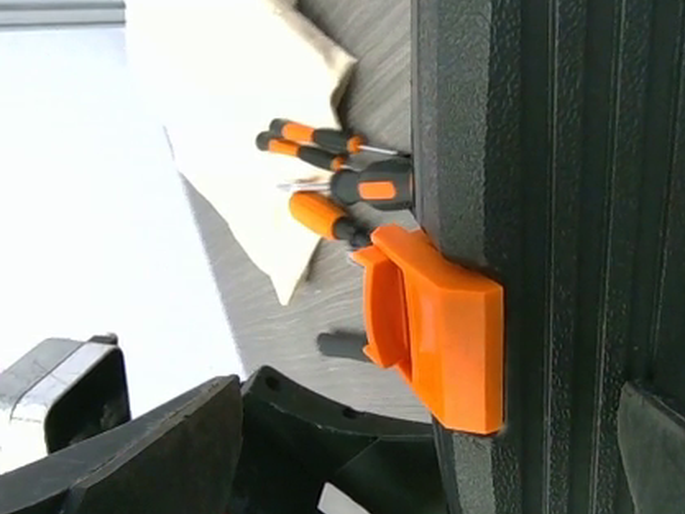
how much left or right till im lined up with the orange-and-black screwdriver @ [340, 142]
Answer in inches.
2.4 in left

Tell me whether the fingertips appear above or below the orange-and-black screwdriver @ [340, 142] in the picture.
below

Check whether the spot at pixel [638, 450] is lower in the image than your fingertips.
yes

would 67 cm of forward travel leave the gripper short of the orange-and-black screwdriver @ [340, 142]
no

